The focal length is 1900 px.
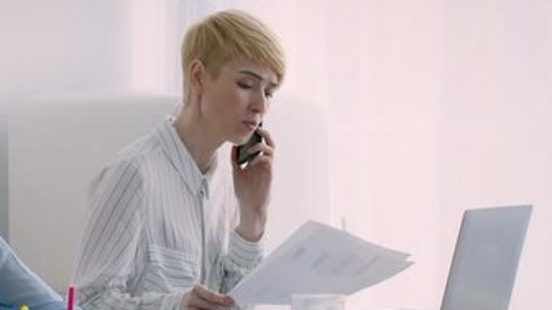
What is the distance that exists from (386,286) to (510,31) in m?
0.76

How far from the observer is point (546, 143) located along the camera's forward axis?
4826 millimetres

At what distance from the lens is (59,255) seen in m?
4.80

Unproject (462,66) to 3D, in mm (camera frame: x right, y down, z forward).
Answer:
(482, -230, 4932)

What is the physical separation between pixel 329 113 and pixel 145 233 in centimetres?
177

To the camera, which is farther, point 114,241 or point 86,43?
point 86,43

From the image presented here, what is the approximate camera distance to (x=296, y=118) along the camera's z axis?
491 centimetres

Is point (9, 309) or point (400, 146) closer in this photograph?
point (9, 309)

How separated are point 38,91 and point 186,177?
5.33 ft

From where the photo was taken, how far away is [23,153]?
4864mm

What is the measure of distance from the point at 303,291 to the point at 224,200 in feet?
2.03

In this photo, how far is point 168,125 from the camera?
357cm

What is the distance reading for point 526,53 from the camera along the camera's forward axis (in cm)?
485

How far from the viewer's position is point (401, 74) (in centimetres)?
503

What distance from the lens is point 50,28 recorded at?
201 inches

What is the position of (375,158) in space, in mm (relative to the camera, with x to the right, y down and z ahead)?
(264, 9, 5071)

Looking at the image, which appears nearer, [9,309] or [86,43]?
[9,309]

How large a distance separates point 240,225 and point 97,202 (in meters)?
0.29

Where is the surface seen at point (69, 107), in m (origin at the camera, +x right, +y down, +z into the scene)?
(-0.53, -0.12, 4.83)

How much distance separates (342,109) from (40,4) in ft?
2.83

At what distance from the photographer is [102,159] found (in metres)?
4.78
